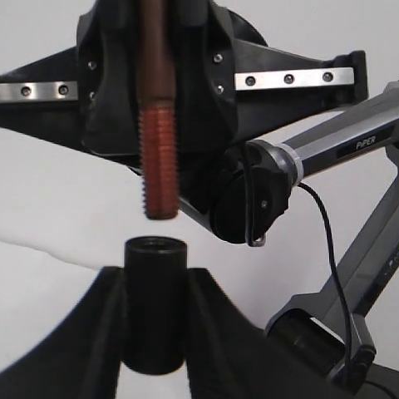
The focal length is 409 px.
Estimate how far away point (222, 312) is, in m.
0.089
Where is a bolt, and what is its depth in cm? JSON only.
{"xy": [155, 125], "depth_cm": 9.8}
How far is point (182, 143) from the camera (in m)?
0.149
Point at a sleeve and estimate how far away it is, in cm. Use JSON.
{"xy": [155, 302], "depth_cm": 10.4}
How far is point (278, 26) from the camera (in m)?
0.603
